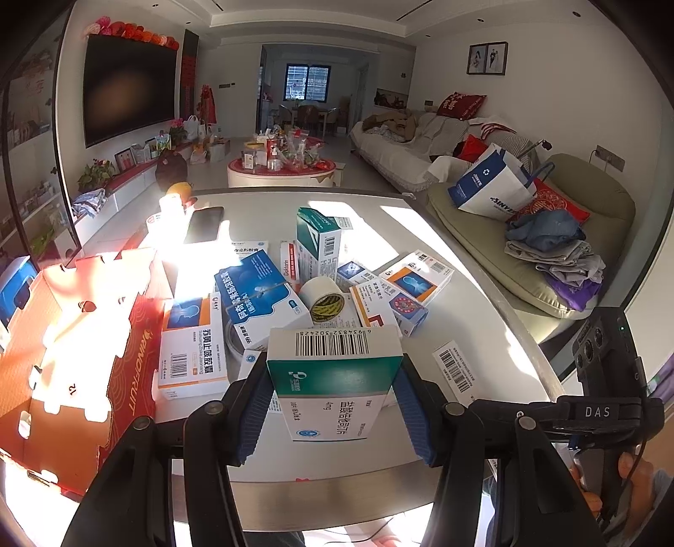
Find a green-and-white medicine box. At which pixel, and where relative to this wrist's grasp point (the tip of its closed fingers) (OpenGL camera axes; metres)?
[334,381], offset (0.001, -0.006, 0.018)

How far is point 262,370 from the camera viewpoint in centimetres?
10.1

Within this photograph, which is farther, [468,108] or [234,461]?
[468,108]

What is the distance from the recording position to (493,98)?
1.65m

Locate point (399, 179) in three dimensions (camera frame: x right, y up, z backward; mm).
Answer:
(547, 922, -1958)

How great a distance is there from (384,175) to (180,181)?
2104 millimetres

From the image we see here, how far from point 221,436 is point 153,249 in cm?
29.4

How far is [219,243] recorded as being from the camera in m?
0.44

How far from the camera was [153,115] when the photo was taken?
6.420 feet

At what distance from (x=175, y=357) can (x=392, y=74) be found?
18.759 feet

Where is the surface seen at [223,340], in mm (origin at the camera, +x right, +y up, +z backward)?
(-119, -54, -262)

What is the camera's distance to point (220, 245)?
1.426 feet

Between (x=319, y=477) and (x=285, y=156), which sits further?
(x=285, y=156)

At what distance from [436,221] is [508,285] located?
0.41 meters

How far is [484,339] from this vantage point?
342mm

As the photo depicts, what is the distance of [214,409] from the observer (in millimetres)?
74

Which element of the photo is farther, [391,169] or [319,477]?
[391,169]

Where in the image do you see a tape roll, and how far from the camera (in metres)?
[324, 300], 0.297 metres

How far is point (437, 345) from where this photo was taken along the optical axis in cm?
32.5
